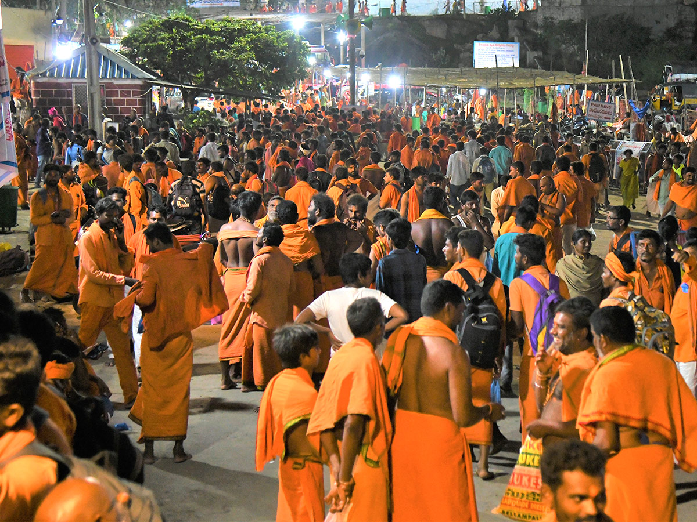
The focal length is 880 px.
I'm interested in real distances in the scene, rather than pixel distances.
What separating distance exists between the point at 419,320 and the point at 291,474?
95 centimetres

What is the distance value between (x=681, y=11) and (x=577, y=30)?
651cm

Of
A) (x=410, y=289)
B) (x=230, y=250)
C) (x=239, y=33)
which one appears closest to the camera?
(x=410, y=289)

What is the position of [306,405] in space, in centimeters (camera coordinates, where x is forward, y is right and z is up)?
(407, -20, -67)

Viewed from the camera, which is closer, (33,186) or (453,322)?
(453,322)

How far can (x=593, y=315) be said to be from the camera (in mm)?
3844

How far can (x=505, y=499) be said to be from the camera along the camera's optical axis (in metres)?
4.17

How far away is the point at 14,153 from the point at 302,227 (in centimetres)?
320

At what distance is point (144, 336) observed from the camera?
596 centimetres

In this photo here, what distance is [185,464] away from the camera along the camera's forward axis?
596cm

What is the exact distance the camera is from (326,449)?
3.89 meters

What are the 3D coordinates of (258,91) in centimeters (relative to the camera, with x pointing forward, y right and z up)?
(2944, -304, 569)

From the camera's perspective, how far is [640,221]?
16.9 meters

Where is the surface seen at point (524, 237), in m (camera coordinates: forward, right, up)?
(5.75, 1.16, 0.15)

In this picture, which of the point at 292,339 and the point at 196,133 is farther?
the point at 196,133

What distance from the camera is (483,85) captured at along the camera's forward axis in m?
30.7

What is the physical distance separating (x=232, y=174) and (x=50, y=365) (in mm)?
8225

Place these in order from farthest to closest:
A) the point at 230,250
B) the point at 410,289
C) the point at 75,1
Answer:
the point at 75,1 → the point at 230,250 → the point at 410,289

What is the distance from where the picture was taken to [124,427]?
6.46 m

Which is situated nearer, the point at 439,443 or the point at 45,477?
the point at 45,477

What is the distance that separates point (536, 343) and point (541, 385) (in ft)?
3.54

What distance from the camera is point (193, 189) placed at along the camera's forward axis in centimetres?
931

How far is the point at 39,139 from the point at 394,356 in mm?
16176
